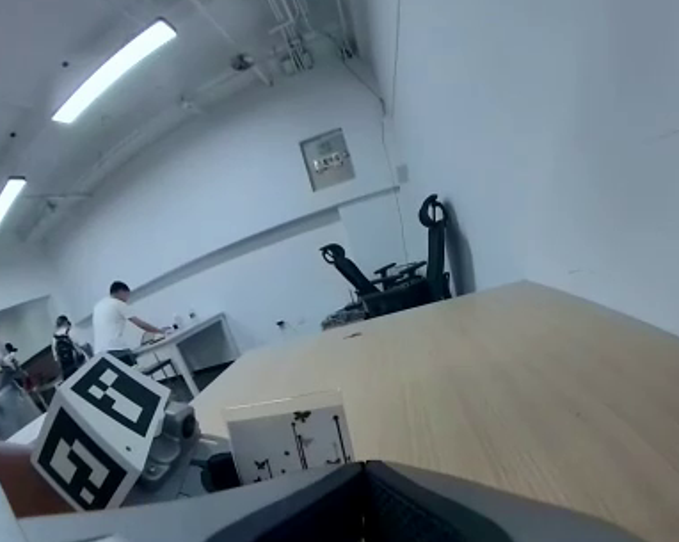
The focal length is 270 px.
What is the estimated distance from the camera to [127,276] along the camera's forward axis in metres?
3.372

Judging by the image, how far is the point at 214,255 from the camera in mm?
3198

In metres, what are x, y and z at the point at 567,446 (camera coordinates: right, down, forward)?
(0.223, 0.160, 0.168)

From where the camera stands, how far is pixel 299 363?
66.4 centimetres

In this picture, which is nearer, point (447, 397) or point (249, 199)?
point (447, 397)

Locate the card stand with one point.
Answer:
(285,441)

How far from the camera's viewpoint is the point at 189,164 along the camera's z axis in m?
3.005

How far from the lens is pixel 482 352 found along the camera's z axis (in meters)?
0.415

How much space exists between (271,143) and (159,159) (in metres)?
1.493

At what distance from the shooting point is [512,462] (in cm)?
18.2

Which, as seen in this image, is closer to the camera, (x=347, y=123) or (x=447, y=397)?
(x=447, y=397)

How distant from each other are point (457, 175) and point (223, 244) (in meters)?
2.678

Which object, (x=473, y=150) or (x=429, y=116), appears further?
(x=429, y=116)

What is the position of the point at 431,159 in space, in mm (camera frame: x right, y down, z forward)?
(538, -700, 1581)

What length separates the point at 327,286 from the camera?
3.050 meters

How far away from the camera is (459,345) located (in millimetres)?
471

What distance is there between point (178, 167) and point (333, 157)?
73.03 inches

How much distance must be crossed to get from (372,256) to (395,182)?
2.612 feet
